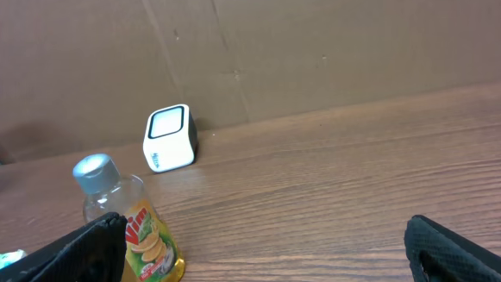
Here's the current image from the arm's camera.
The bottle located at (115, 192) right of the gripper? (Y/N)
N
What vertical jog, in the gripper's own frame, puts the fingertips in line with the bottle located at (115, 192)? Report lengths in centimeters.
Shift 9.2 centimeters down.
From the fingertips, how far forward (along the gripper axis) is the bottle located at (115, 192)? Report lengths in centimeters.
The bottle located at (115, 192): 13.5 centimeters.
